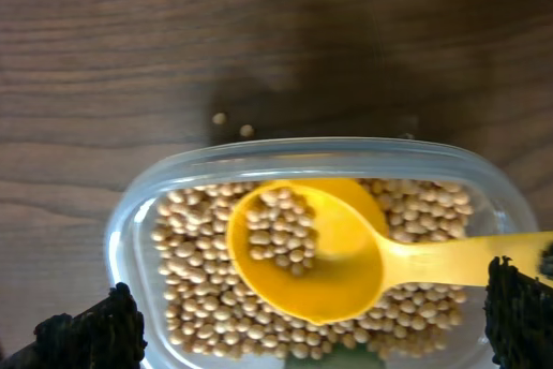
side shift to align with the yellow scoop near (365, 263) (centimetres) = right by 3
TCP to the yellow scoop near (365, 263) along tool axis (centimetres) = 5
